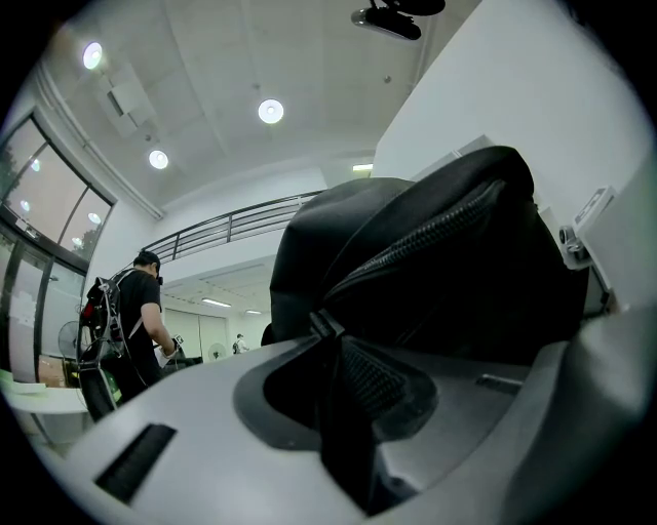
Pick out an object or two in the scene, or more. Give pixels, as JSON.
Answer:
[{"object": "strap", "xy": [349, 451]}]

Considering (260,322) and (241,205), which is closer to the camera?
(241,205)

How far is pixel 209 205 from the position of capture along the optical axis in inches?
114.09

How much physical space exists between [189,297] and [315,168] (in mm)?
4792

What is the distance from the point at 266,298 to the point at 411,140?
16.354 ft

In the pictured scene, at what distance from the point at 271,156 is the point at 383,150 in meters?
2.624

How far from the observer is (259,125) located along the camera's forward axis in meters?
2.751

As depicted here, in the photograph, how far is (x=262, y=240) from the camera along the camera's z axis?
2.361 m

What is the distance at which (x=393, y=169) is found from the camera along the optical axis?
2.120 m

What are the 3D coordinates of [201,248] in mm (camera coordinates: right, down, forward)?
(-2512, -265, 2481)

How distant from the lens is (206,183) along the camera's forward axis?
115.75 inches

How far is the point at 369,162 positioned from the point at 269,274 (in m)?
4.046

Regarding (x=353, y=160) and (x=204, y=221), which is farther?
(x=353, y=160)

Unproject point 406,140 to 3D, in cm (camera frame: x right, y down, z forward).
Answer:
(99.9, -163.1, 164.1)

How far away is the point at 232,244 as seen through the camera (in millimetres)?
2309

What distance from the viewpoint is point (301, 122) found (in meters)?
3.052

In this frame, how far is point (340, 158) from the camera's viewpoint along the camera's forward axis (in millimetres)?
3671
